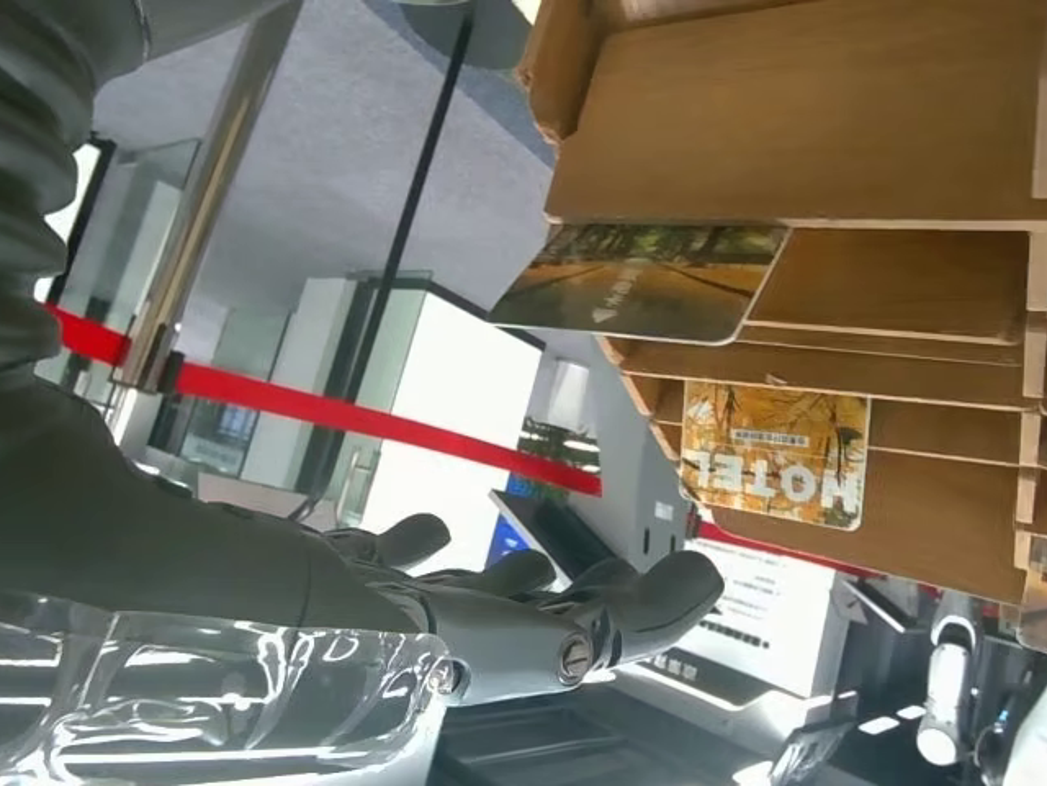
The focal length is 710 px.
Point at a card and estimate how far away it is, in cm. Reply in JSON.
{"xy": [774, 456], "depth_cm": 18.4}
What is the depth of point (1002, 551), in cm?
19.0
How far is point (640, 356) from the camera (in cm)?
18.8
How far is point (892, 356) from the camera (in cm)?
15.3
